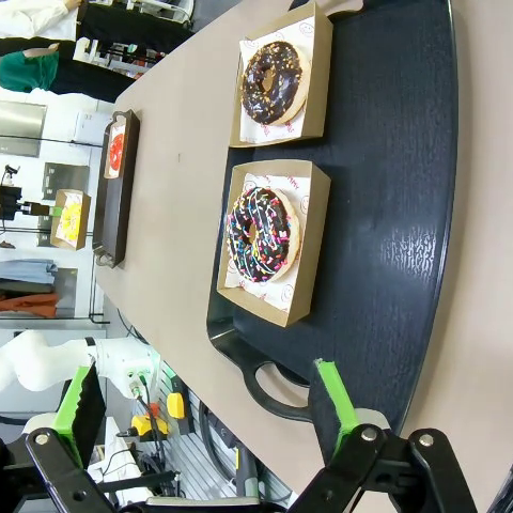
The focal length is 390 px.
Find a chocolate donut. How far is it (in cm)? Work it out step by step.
Pixel: (265, 257)
Edge pixels: (262, 187), (262, 281)
Size in the image = 281 - 187 = 94 px
Actual size ~ 8.9 cm
Distance from the camera = focal length * actual size / size in the image = 390 * 8.9 / 94 = 36.9 cm
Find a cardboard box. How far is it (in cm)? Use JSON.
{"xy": [277, 168], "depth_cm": 35.3}
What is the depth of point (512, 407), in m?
0.17
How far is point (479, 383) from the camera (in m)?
0.20
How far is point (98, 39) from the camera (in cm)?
207.5
